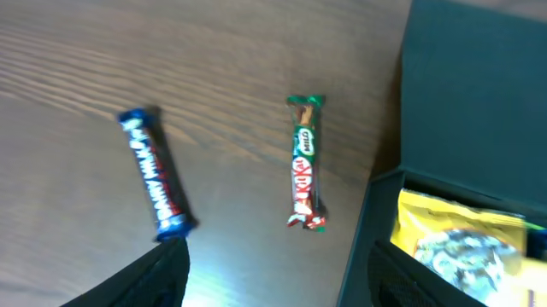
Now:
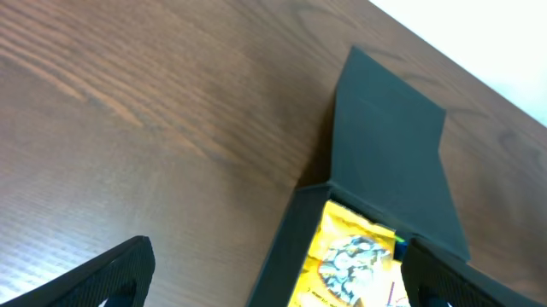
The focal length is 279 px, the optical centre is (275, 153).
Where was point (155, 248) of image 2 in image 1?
[228, 262]
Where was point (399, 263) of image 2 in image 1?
[538, 264]
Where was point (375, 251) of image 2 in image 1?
[490, 248]
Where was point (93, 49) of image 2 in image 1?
[147, 85]
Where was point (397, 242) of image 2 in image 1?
[532, 231]
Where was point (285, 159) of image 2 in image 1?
[352, 148]
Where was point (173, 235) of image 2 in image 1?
[244, 247]
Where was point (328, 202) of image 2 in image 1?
[402, 192]
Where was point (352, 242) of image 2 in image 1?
[452, 238]
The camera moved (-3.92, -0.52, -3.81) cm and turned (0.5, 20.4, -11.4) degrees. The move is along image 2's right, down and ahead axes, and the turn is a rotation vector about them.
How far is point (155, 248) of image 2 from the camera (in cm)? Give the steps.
In image 1: (228, 262)
Lens distortion: small
Without the rotation = (228, 262) rotated by (-0.5, -20.4, 11.4) degrees = (88, 258)
Disparity in x = 88 − 155 = -67 px
Pixels from centre = 88 − 275 = -187 px
Depth = (focal length × move right − pixels from centre × move ahead) / disparity = (279 × (-3.92) − (-187) × (-3.81)) / (-67) = (-1093.68 − 712.47) / (-67) = -1806.15 / (-67) = 27.0 cm
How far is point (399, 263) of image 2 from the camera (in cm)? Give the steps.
In image 1: (538, 264)
Lens distortion: small
Without the rotation = (538, 264) rotated by (-0.5, -20.4, 11.4) degrees = (374, 276)
Disparity in x = 374 − 399 = -25 px
Pixels from centre = 374 − 275 = 99 px
Depth = (focal length × move right − pixels from centre × move ahead) / disparity = (279 × (-3.92) − 99 × (-3.81)) / (-25) = (-1093.68 − (-377.19)) / (-25) = -716.49 / (-25) = 28.7 cm
